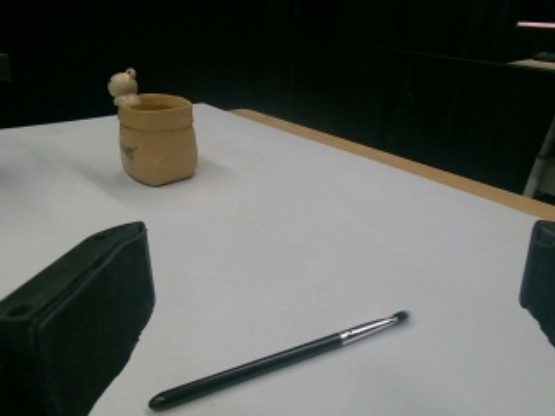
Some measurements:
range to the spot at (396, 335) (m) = 0.221
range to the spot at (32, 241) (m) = 0.292
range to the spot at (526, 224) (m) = 0.350
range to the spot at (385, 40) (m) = 1.406
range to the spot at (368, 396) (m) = 0.184
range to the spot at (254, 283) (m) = 0.260
